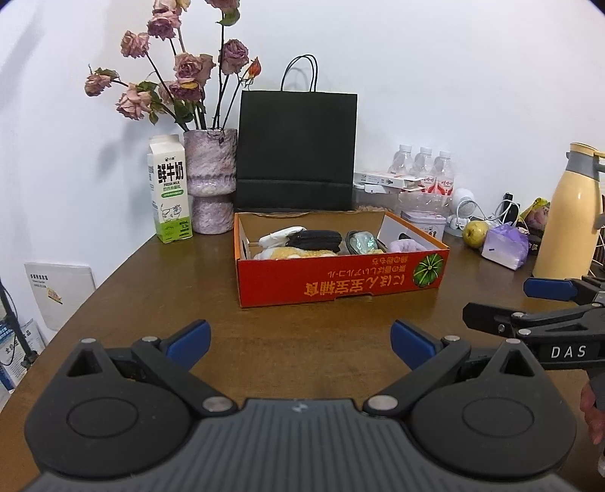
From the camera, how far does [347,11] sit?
53.0cm

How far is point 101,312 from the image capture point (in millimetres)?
328

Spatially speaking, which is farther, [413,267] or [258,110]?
[258,110]

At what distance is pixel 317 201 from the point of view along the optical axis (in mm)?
616

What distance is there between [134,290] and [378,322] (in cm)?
37.0

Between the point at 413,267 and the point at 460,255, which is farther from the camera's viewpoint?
the point at 460,255

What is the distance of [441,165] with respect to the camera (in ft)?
2.223

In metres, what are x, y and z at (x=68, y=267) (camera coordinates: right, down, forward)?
(-0.829, 0.054, 0.752)

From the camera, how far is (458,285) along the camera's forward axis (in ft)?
1.455

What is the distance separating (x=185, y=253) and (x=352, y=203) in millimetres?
375

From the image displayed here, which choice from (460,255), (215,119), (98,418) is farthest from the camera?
(460,255)

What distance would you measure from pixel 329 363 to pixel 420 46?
2.604ft

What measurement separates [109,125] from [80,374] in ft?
2.695

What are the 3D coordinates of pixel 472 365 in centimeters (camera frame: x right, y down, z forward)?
(5.8, 3.9, 7.8)

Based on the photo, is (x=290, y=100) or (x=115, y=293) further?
(x=290, y=100)

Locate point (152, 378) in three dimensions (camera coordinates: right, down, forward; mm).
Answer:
(-46, 39, 72)

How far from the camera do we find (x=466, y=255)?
0.572m

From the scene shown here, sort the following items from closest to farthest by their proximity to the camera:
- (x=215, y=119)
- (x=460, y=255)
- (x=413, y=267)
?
(x=413, y=267), (x=215, y=119), (x=460, y=255)

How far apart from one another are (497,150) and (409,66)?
379 mm

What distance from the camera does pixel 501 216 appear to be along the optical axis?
746mm

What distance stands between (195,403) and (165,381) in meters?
0.014

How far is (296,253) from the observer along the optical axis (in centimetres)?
38.5

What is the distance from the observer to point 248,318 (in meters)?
0.351
